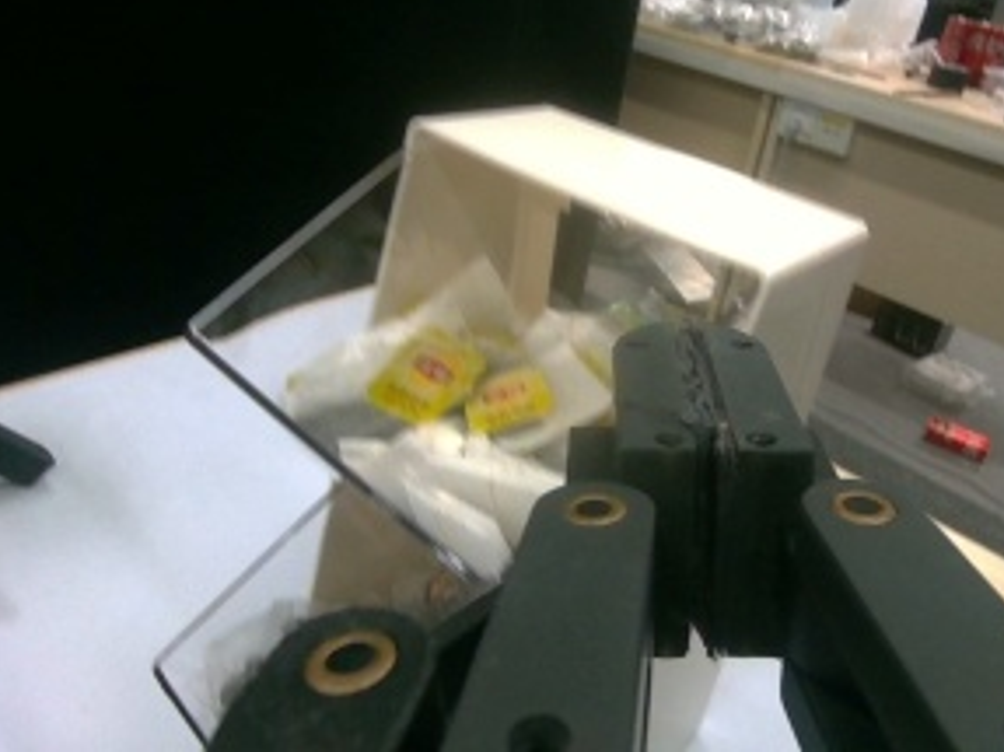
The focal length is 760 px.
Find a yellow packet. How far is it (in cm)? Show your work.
Position in the image: (463, 386)
Opposite edges: (393, 414), (464, 343)
Apparent size = √((464 − 393)² + (414 − 343)²) = 100 px
Real size ≈ 3.1 cm
Depth = focal length × real size / apparent size = 760 × 3.1 / 100 = 23.6 cm
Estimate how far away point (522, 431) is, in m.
0.233
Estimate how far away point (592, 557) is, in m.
0.064
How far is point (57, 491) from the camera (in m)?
0.411
